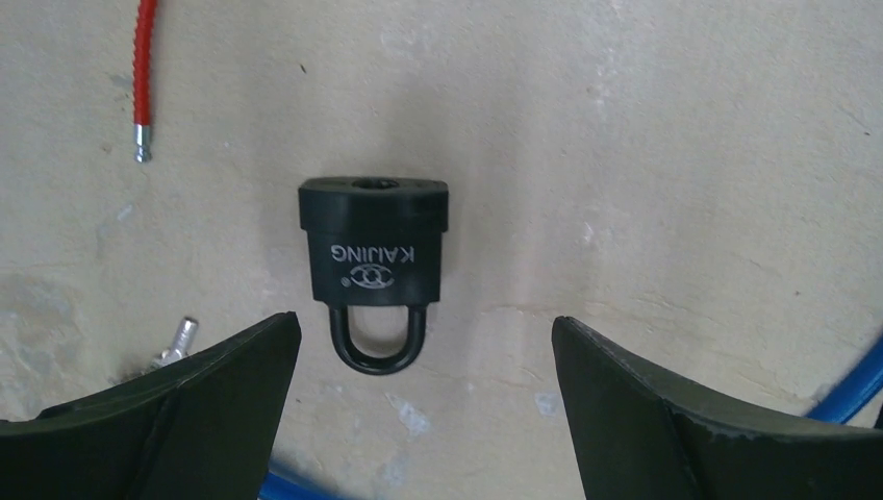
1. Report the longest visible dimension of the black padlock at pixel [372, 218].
Approximately 0.087m.
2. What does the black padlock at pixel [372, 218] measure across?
Approximately 0.051m.
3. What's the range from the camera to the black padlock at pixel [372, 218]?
Approximately 0.166m.
